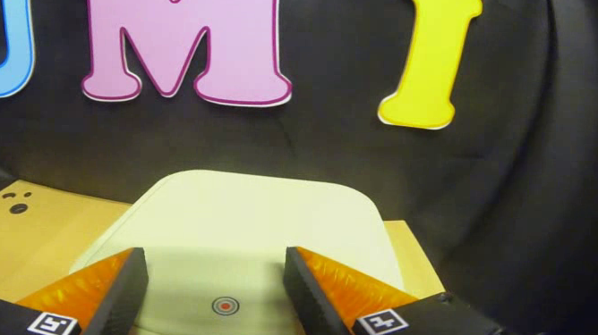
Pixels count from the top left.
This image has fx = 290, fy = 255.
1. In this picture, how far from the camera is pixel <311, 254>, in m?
Roughly 0.158 meters.
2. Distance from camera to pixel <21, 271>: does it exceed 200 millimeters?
yes
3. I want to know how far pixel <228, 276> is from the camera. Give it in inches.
The depth is 6.4 inches.
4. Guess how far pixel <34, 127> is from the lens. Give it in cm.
Roughly 40.9 centimeters.
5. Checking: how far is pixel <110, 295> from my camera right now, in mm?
I'd estimate 86 millimeters.
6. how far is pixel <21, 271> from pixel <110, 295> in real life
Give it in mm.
Estimated: 536 millimeters.
